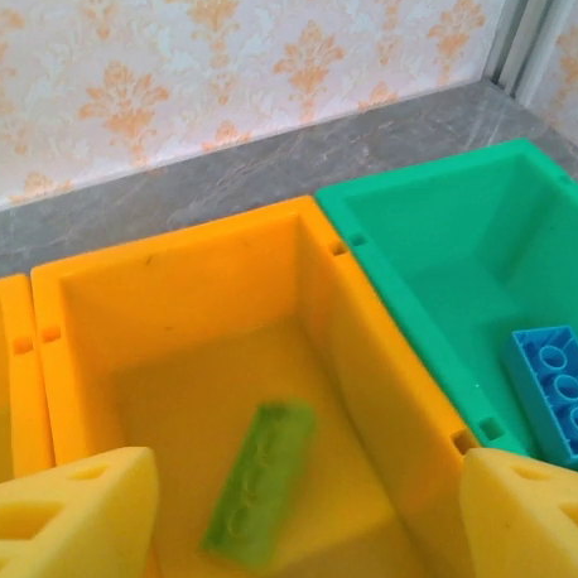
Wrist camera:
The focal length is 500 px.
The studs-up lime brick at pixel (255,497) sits 20.8 cm from the camera.
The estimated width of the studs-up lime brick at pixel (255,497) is 2.7 cm.
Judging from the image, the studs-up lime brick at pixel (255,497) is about 6.9 cm long.
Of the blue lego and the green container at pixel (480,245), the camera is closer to the blue lego.
